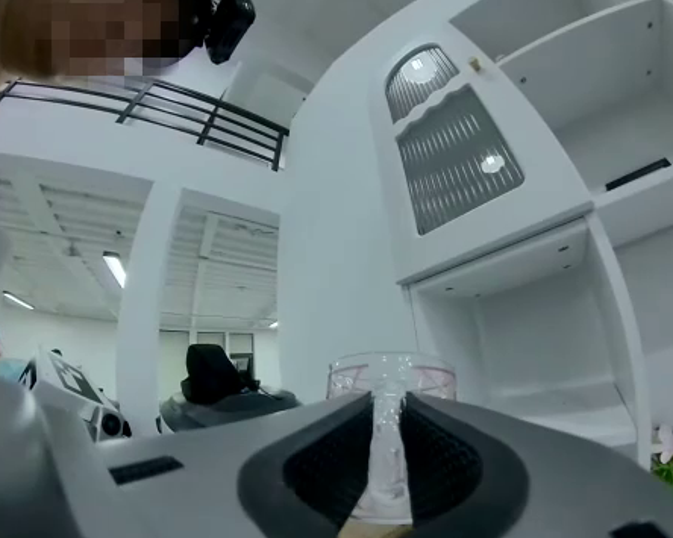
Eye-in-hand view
From the camera's point of view, which is nearer: the spot at pixel (472, 200) or the spot at pixel (296, 288)? -> spot at pixel (472, 200)
What's the depth of the spot at pixel (513, 338) in this frame in cm? -> 37.6
Along the viewing direction, how far away is the spot at pixel (393, 293) in cm? -> 74.3
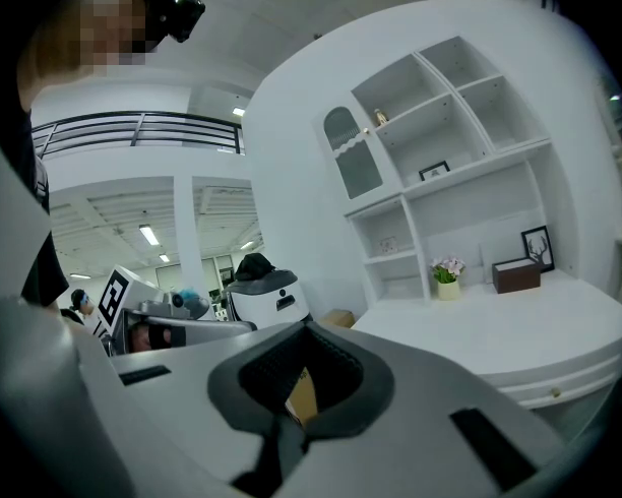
From the camera's point of view, which is nearer: the spot at pixel (363, 161) or the spot at pixel (195, 134)? -> spot at pixel (363, 161)
What's the depth of the spot at pixel (414, 215) in this frame in cm? -> 66.5
Along the viewing direction, how far away is the spot at pixel (233, 135) in cm? -> 215.4
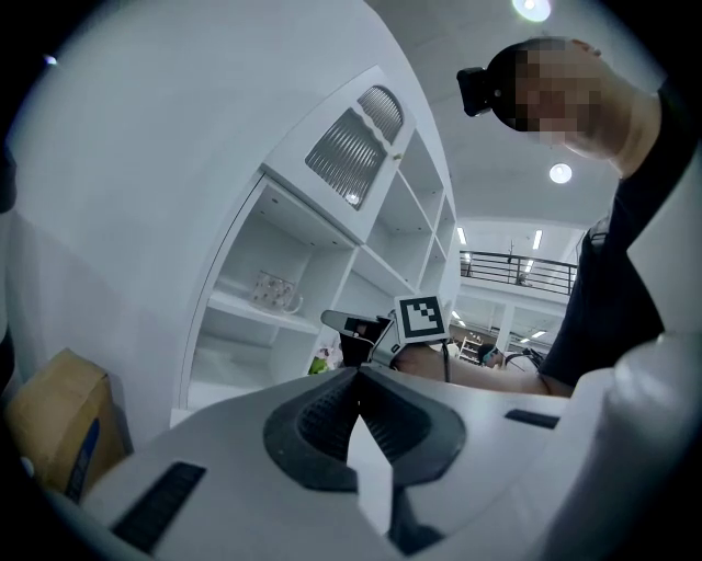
From the camera's point of view, which is nearer: the spot at pixel (339, 194) or the spot at pixel (222, 278)? -> spot at pixel (339, 194)
What's the depth of the spot at pixel (442, 344) in this frame in cm? -> 19.9
Along the viewing direction, how far away is the spot at pixel (416, 134) in cm? -> 56.8
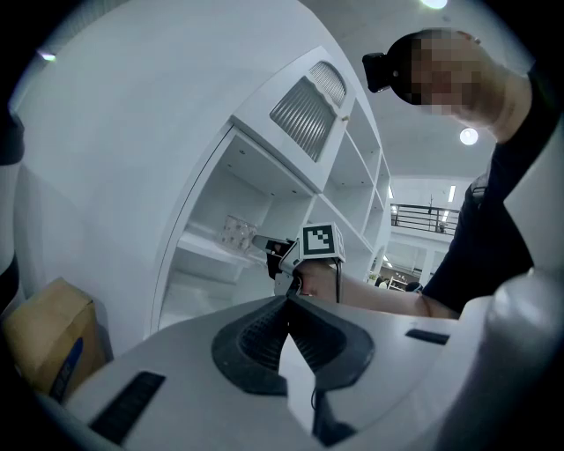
From the camera's point of view, which is nearer: the spot at pixel (349, 239) or the spot at pixel (322, 289)? -> spot at pixel (322, 289)
What's the depth of the spot at pixel (264, 120) in this frame in cm? -> 24.1
Along the viewing direction, how far away is the spot at pixel (393, 269) in cm? -> 454.2
